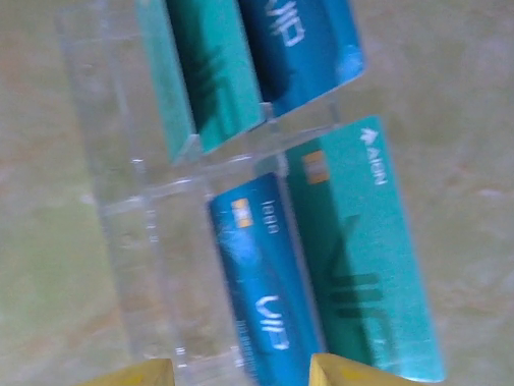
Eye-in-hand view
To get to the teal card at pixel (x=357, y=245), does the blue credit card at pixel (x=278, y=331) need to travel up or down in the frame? up
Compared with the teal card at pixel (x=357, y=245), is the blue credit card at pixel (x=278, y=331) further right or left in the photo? left
